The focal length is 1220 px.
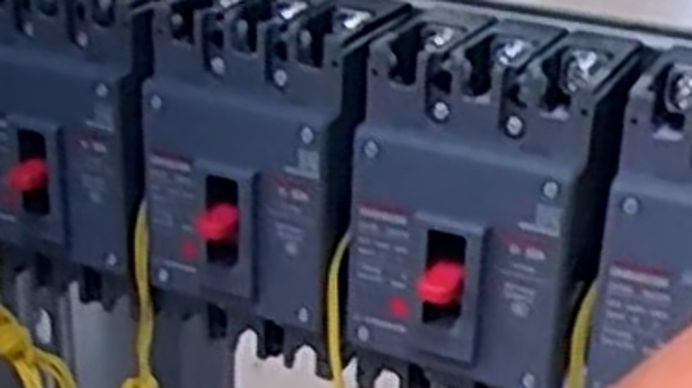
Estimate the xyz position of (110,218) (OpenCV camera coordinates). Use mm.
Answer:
(-89, 9, 461)

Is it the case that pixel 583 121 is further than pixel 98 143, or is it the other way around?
pixel 98 143

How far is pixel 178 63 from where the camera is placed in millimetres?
425

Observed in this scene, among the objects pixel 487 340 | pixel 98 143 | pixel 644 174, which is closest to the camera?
pixel 644 174

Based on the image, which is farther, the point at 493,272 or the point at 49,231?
the point at 49,231

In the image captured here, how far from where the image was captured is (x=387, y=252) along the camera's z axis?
405mm

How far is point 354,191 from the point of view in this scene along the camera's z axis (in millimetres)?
402

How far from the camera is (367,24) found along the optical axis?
0.415 m

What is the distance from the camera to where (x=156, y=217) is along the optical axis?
444mm

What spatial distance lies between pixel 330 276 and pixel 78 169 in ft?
0.352

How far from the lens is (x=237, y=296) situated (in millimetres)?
439

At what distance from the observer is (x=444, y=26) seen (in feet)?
1.377

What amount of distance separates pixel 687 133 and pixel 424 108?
8.2 centimetres

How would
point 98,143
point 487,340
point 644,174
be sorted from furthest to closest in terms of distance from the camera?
point 98,143
point 487,340
point 644,174

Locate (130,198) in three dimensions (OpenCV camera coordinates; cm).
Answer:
(-8.1, 0.2, 45.6)

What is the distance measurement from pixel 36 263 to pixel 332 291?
15.3 cm

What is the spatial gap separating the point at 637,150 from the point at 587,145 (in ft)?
0.049

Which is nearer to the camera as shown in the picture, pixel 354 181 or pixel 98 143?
pixel 354 181

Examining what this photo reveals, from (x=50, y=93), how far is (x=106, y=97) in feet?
0.087

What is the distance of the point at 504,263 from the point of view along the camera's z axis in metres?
0.383

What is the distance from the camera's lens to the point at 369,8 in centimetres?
42.6

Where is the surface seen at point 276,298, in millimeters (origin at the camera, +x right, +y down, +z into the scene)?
(-25, 37, 433)

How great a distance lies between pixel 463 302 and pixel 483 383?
1.31 inches
